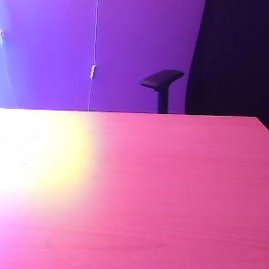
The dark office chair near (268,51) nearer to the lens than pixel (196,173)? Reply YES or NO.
NO.
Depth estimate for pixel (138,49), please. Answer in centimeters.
About 184.6 cm.
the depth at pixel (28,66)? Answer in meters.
About 1.838 m.
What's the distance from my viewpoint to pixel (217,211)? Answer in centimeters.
About 45.4 cm.
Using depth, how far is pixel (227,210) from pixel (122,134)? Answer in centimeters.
About 23.5 cm.
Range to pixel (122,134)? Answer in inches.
About 25.3 in.
